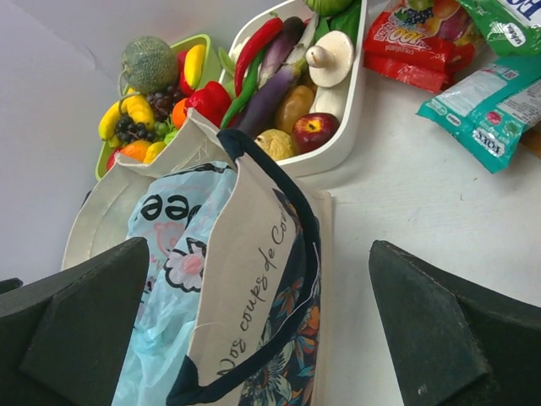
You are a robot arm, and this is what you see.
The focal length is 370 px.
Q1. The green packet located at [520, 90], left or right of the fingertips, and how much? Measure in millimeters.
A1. right 280 mm

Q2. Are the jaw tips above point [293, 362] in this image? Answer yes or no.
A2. yes

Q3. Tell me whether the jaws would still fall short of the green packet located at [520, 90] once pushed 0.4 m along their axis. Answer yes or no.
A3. no

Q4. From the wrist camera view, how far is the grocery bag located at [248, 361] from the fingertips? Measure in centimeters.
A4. approximately 17.2 cm

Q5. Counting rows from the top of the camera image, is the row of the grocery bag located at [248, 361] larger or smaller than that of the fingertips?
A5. larger

